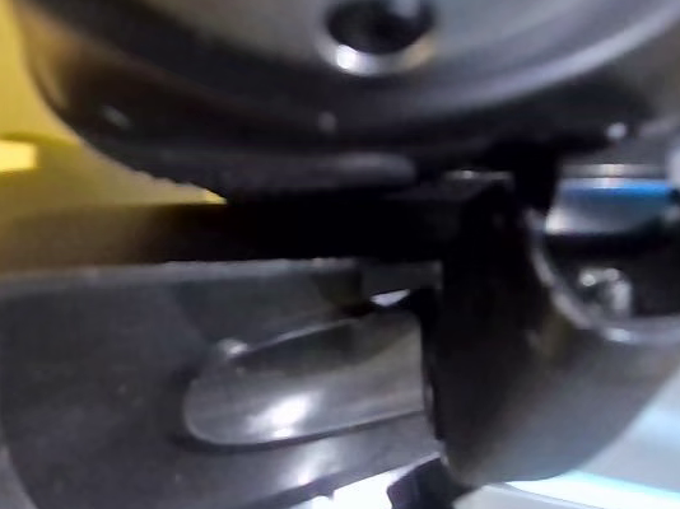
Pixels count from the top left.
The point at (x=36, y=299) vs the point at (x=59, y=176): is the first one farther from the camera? No.
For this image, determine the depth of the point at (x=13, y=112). 125 millimetres.
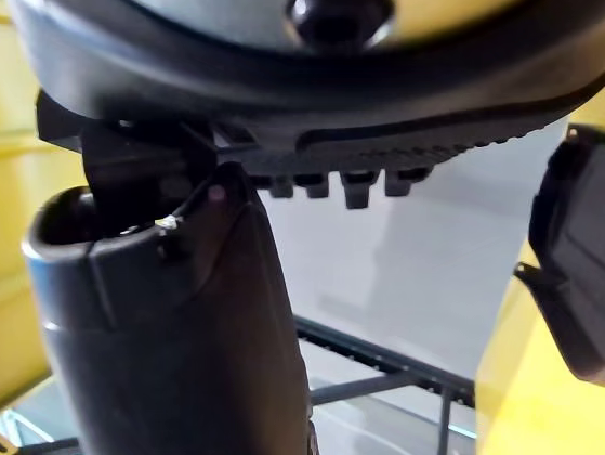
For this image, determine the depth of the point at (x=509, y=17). 49 millimetres.
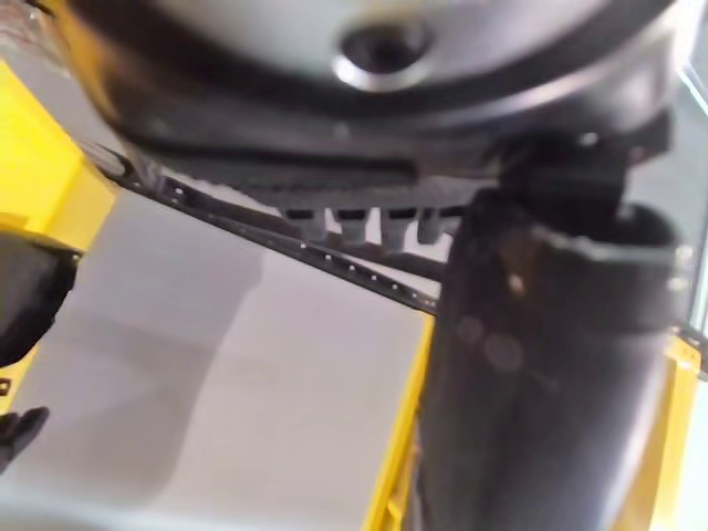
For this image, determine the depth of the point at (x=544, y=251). 46 millimetres.
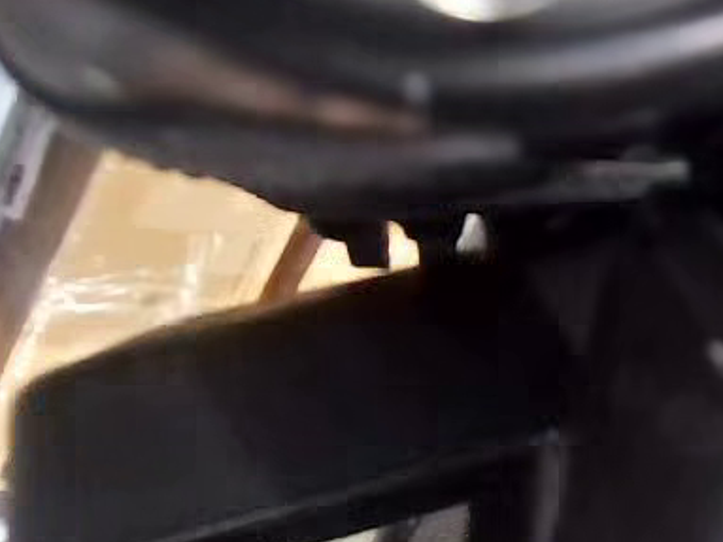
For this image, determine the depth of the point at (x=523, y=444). 87 millimetres.
